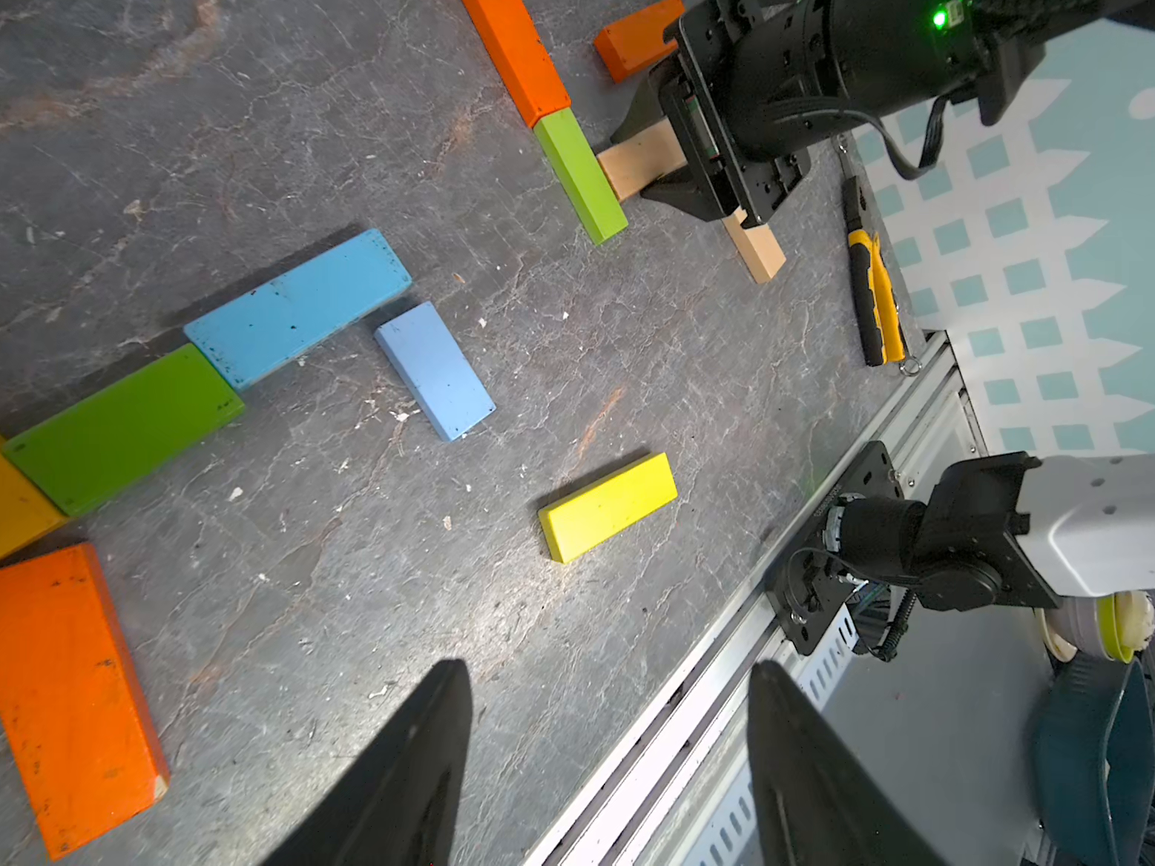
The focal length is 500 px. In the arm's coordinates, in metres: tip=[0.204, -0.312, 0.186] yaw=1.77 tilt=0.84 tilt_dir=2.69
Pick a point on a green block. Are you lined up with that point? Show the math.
Green block: pixel (127, 428)
Where the gripper would land if lowered straight down: (402, 575)
Offset right in the picture ≈ -0.101 m
Offset up in the picture ≈ 0.057 m
Picture right, in the arm's axes = (cos(yaw), sin(yaw)) = (cos(1.77), sin(1.77)) = (-0.198, 0.980)
Picture up, in the arm's axes = (-sin(yaw), cos(yaw)) = (-0.980, -0.198)
Move = offset right · picture right + offset up · picture up = -0.101 · (-0.198, 0.980) + 0.057 · (-0.980, -0.198) = (-0.036, -0.110) m
New position = tip + move = (0.204, -0.312) + (-0.036, -0.110) = (0.168, -0.422) m
Distance to move = √((-0.036)² + (-0.110)²) = 0.116 m
Lined up (within 0.02 m)? 0.116 ≥ 0.02, so no
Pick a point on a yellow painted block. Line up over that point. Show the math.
Yellow painted block: pixel (636, 490)
Where the gripper would land if lowered straight down: (402, 575)
Offset right in the picture ≈ 0.126 m
Offset up in the picture ≈ 0.038 m
Picture right, in the arm's axes = (cos(yaw), sin(yaw)) = (cos(1.77), sin(1.77)) = (-0.198, 0.980)
Picture up, in the arm's axes = (-sin(yaw), cos(yaw)) = (-0.980, -0.198)
Move = offset right · picture right + offset up · picture up = 0.126 · (-0.198, 0.980) + 0.038 · (-0.980, -0.198) = (-0.062, 0.116) m
New position = tip + move = (0.204, -0.312) + (-0.062, 0.116) = (0.142, -0.196) m
Distance to move = √((-0.062)² + 0.116²) = 0.132 m
Already lined up (within 0.02 m)? 0.132 ≥ 0.02, so no
